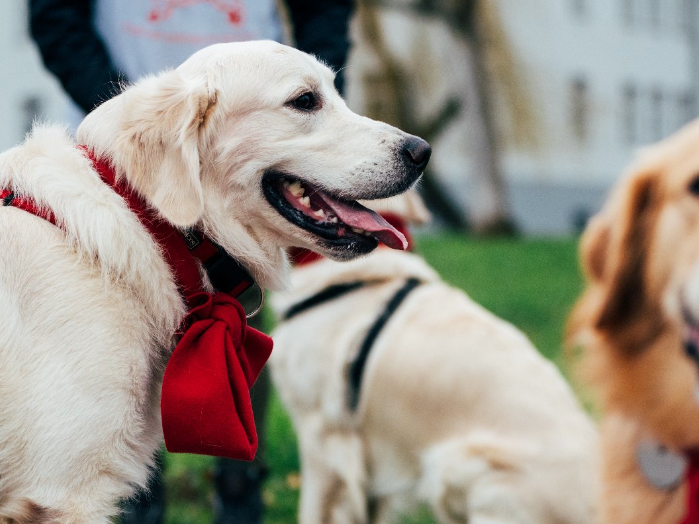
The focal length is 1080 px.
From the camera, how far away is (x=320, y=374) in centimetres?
468

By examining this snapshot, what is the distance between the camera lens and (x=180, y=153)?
9.16ft

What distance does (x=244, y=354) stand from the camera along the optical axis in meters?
2.89

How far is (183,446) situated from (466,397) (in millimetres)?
2034

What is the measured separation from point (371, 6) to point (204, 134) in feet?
62.7

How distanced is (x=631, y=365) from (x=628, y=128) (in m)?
31.6

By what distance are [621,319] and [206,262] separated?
1.22 metres

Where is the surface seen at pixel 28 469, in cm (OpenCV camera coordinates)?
(-74, 48, 253)

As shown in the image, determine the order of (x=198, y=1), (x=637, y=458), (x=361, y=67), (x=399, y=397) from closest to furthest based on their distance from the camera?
(x=637, y=458), (x=198, y=1), (x=399, y=397), (x=361, y=67)

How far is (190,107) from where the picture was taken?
2.82m

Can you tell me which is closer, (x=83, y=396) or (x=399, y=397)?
(x=83, y=396)

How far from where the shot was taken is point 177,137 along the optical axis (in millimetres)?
2792

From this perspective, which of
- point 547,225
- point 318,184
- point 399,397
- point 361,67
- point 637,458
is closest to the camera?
point 637,458

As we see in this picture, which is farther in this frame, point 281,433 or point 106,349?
point 281,433

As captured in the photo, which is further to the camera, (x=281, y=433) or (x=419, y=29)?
(x=419, y=29)

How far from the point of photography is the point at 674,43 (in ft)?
110

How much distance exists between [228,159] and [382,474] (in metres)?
2.19

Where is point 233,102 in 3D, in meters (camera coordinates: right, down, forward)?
(-0.32, -0.44, 2.95)

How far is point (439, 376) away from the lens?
4499 mm

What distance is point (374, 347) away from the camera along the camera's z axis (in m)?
4.60

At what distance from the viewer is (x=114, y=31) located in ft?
12.7

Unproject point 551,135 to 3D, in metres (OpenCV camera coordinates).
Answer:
(5.19, -3.26, 27.42)

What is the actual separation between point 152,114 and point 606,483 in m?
1.47
